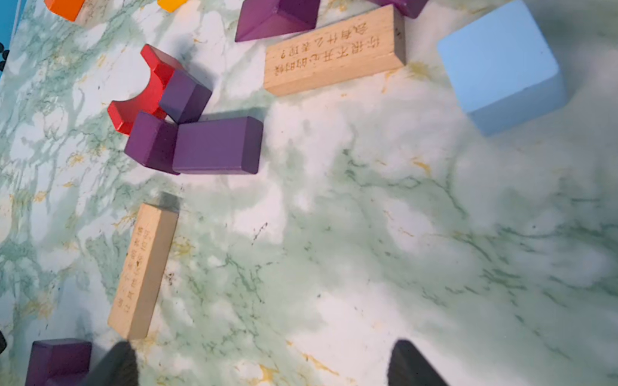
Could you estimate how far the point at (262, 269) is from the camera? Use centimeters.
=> 21.2 centimeters
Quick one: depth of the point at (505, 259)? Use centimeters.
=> 16.0 centimeters
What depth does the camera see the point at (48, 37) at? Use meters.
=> 0.427 meters
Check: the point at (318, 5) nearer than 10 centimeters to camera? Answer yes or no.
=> No
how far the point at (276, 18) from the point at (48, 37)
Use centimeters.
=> 37.8 centimeters
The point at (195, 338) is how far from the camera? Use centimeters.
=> 22.7 centimeters
